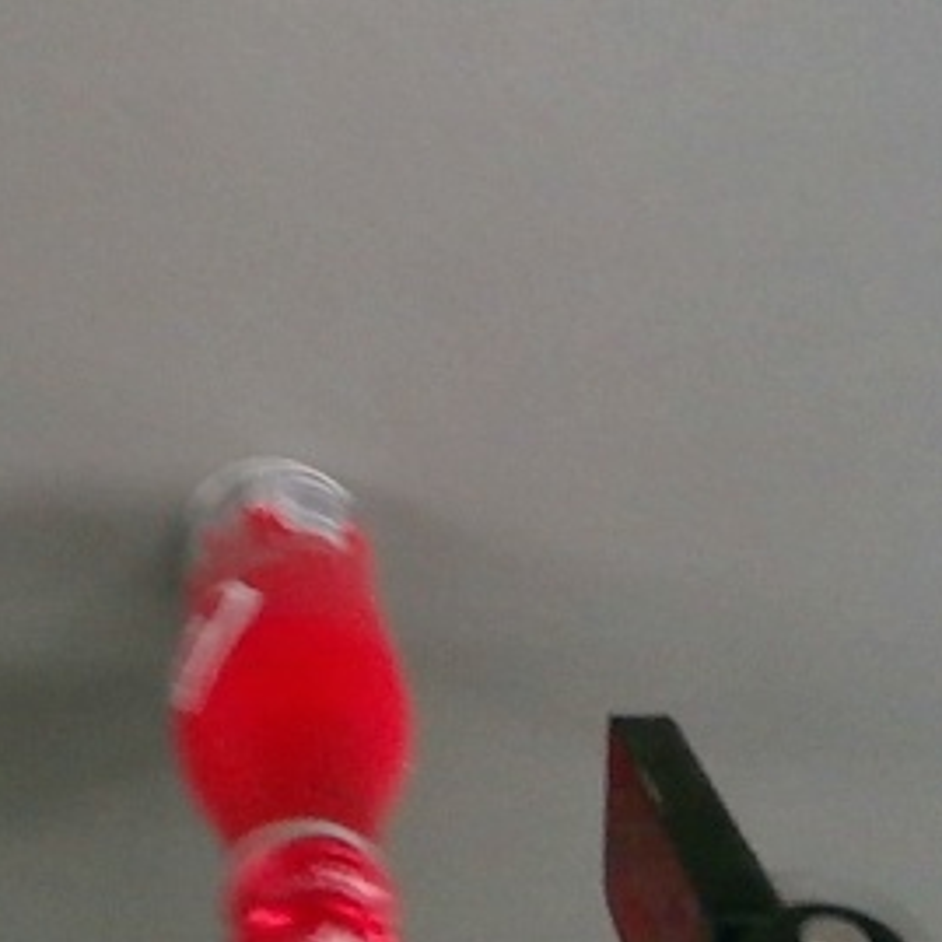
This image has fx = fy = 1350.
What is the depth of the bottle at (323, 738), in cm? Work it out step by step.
Real size ≈ 4.6 cm
Edges: (184, 766), (411, 721)
Apparent size = √((411 − 184)² + (766 − 721)²) = 231 px
Distance = focal length × real size ÷ apparent size = 1350 × 4.6 ÷ 231 = 26.9 cm
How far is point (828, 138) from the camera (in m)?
0.39
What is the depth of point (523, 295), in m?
0.39
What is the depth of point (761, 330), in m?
0.40
